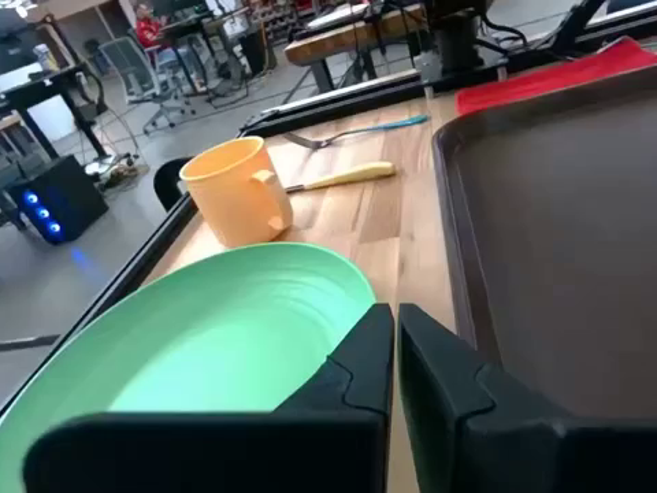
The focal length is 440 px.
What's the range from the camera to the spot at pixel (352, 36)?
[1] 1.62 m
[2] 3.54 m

1

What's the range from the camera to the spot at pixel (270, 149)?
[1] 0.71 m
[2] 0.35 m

1

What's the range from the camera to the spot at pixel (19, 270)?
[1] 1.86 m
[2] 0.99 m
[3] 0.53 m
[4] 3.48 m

4

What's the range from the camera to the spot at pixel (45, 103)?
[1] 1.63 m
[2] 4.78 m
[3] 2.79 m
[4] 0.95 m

2

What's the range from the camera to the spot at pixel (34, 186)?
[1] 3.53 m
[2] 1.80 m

1

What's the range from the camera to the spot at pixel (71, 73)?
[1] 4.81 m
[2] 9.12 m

1

